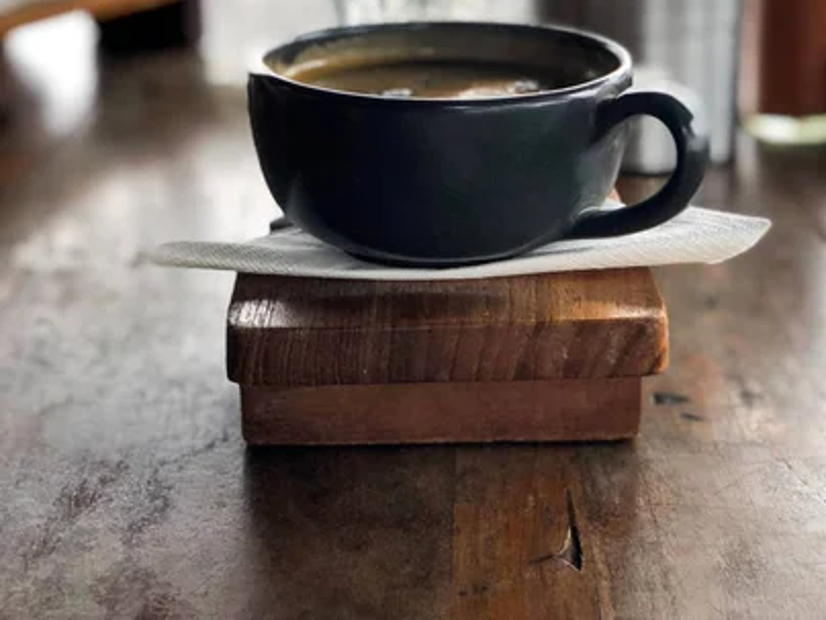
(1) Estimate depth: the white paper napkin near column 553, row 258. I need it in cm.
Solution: 70.3
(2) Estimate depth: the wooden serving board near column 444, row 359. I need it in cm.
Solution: 69.2
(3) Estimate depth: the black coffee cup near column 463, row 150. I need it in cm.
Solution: 67.9
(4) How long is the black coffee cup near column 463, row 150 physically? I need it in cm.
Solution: 12.3
